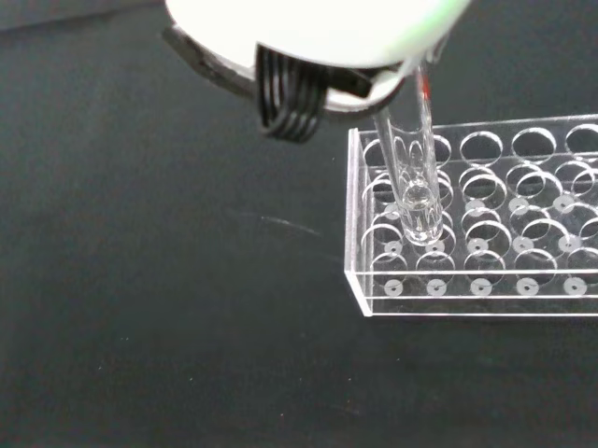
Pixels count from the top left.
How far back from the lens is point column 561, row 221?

About 32.3 cm

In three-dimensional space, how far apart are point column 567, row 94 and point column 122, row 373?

About 32.6 cm

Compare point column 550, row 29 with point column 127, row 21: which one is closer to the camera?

Point column 550, row 29

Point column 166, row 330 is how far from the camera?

About 35.6 cm

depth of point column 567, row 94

About 36.3 cm

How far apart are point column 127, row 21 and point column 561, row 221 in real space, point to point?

About 37.3 cm

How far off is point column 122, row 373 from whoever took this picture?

About 35.0 cm

